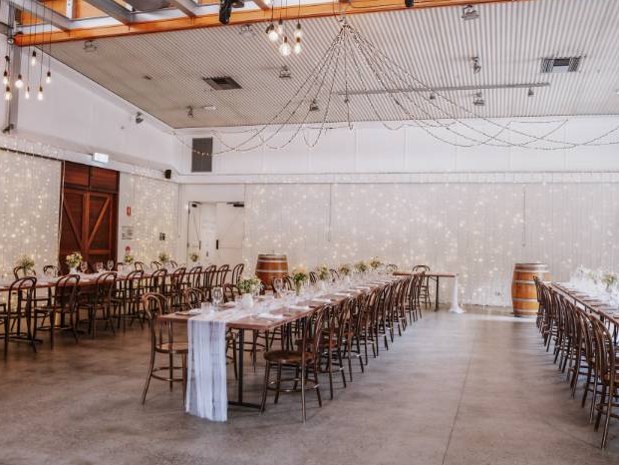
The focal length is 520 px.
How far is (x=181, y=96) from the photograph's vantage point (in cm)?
1066

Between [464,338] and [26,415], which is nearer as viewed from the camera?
[26,415]

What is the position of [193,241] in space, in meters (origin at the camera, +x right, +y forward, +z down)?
(-3.02, 13.80, 0.25)

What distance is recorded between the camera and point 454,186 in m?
11.5

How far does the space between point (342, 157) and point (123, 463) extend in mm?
9877

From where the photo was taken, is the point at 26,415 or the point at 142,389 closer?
the point at 26,415

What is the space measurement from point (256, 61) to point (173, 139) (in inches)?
215

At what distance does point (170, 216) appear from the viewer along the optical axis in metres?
13.2

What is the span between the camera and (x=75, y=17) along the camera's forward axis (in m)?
8.04

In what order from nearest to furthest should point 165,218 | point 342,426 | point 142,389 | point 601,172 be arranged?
point 342,426 → point 142,389 → point 601,172 → point 165,218

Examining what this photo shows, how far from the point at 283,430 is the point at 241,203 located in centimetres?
1004

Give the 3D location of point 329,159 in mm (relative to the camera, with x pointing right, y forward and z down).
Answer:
(479, 12466, -1746)

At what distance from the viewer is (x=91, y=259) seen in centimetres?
1064

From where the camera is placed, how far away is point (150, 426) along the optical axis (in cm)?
387

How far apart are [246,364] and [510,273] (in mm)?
7363

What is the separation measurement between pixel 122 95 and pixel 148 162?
1.83 metres

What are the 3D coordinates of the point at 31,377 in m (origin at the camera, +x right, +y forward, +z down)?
(-2.66, 5.11, 1.39)

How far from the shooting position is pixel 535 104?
10.2 meters

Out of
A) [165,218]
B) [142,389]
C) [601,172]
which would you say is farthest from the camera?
[165,218]

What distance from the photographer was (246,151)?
13075 mm

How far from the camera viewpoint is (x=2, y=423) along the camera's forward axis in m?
3.86

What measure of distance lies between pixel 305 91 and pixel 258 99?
1.15 metres
